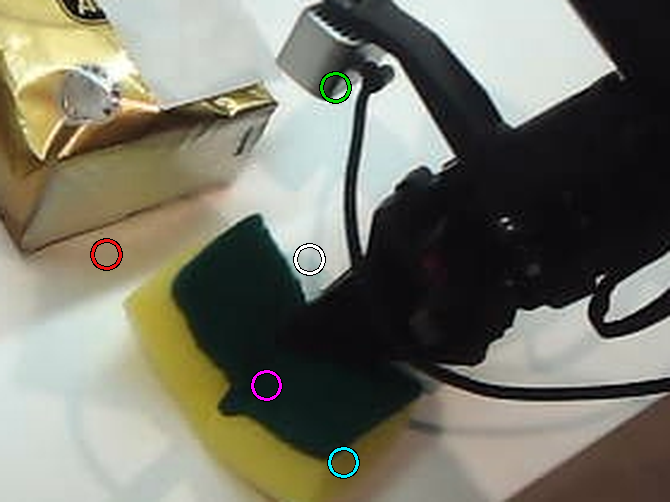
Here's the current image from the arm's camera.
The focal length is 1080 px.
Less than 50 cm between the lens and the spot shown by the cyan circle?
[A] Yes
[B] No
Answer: A
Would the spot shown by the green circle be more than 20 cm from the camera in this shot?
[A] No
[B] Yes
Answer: B
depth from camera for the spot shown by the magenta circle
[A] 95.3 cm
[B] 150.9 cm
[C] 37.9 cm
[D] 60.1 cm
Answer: C
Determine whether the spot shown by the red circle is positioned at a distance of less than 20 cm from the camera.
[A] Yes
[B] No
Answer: B
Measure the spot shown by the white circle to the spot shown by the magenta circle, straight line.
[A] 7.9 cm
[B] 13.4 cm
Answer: A
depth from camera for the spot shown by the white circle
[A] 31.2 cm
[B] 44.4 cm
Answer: B
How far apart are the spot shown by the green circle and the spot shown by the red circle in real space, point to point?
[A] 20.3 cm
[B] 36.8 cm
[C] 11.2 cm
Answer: C
